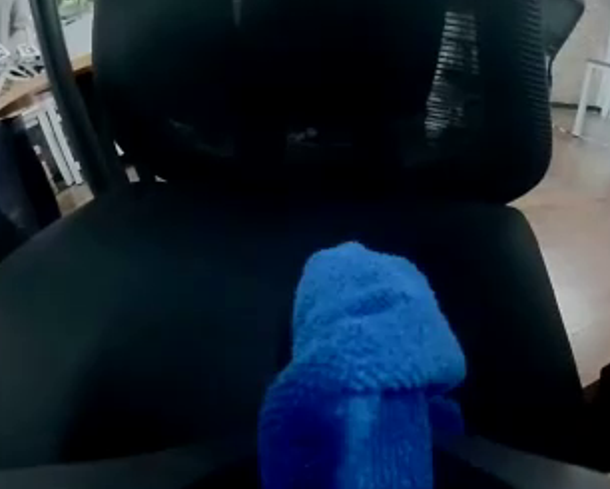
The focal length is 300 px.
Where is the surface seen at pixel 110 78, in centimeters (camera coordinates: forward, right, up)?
(29.1, -21.5, 18.0)

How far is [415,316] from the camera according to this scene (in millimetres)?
74

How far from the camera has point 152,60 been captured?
262mm

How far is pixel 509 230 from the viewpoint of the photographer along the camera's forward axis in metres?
0.203

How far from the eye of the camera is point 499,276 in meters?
0.176

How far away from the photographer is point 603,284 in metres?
0.766

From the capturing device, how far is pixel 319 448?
0.060 m

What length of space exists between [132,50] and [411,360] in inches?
13.86

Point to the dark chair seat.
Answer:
[94, 294]

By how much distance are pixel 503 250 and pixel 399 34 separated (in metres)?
0.179

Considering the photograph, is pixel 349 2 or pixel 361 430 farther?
pixel 349 2

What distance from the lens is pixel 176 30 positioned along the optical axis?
0.779 feet

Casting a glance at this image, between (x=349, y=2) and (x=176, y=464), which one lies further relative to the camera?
(x=349, y=2)

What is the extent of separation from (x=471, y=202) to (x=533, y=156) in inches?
2.56

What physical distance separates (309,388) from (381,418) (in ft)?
0.058

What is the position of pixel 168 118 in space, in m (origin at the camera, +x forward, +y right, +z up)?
(0.304, -0.145, 0.132)

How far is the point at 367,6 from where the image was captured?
0.624ft
